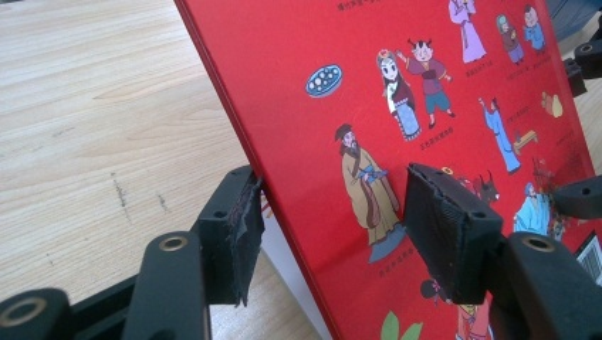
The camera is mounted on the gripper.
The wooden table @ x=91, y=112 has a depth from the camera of 9 in.
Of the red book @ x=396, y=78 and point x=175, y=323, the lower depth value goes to point x=175, y=323.
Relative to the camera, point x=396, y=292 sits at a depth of 4 in.
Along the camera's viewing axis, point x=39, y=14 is 12 in out.
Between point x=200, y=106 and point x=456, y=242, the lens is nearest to point x=456, y=242.
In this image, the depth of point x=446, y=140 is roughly 4 in.
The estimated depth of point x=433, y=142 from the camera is 4 in.
